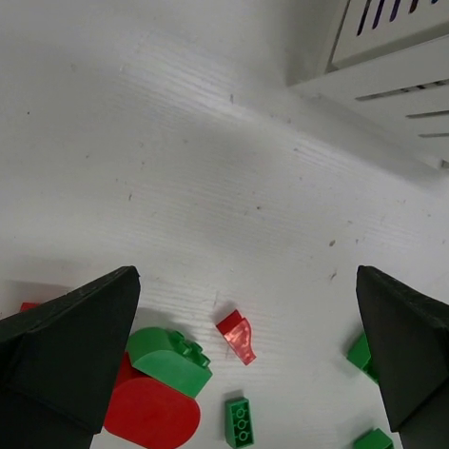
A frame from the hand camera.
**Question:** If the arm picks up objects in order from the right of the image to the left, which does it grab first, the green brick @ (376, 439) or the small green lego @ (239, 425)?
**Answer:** The green brick

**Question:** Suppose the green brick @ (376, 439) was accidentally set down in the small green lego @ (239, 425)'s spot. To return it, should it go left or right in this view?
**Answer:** Right

